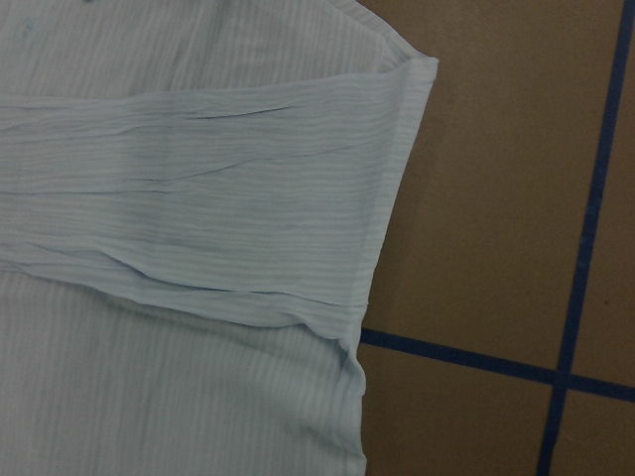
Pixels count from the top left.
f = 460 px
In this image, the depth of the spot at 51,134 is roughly 30 cm.
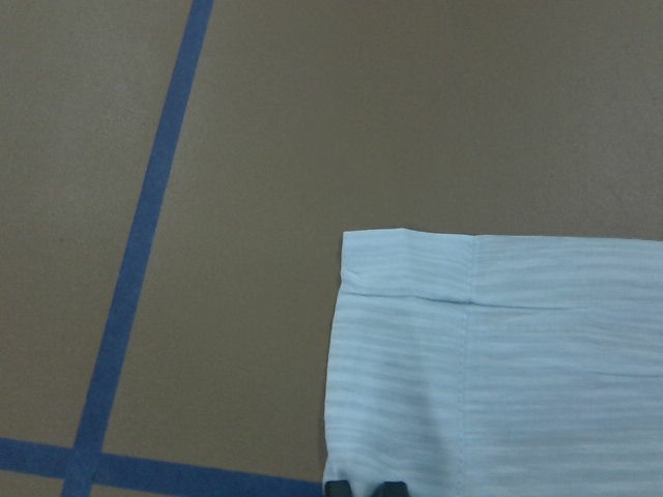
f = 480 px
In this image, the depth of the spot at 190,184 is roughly 20 cm.
